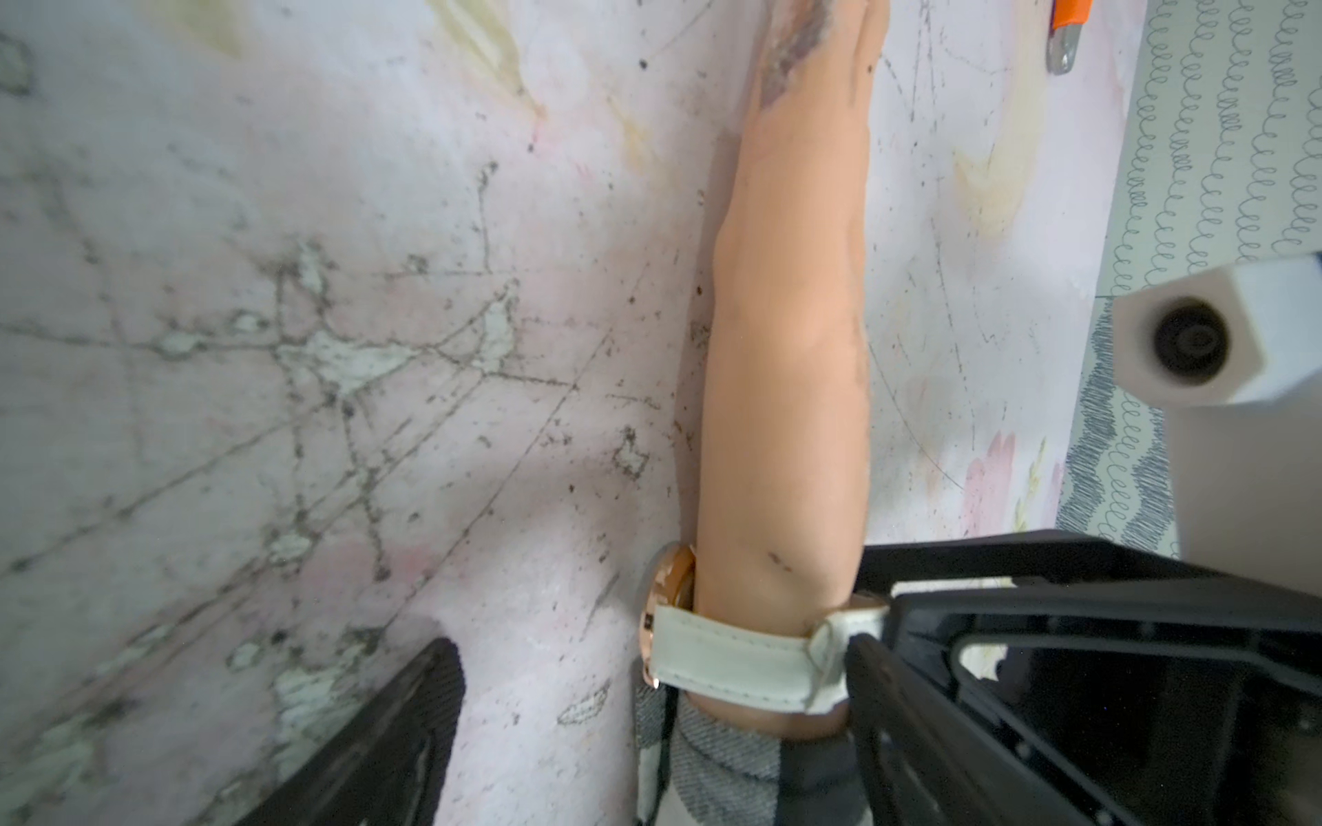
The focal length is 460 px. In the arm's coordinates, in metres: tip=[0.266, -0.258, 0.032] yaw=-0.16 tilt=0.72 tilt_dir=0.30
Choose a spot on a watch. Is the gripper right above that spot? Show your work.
Watch: pixel (768, 672)
Going straight down, the gripper lands at: (602, 617)
Error right in the image ≈ 0.016 m
Error up in the image ≈ 0.001 m
Image right, in the arm's axes = (cos(yaw), sin(yaw)) = (cos(-0.16), sin(-0.16)) = (0.987, -0.159)
Image up, in the arm's axes = (-sin(yaw), cos(yaw)) = (0.159, 0.987)
Move = error right · image right + error up · image up = 0.016 · (0.987, -0.159) + 0.001 · (0.159, 0.987) = (0.016, -0.002) m
Goal = tip + move = (0.266, -0.258) + (0.016, -0.002) = (0.282, -0.260) m
Length of the move = √(0.016² + (-0.002)²) = 0.016 m
Lined up (within 0.02 m)? 0.016 < 0.02, so yes
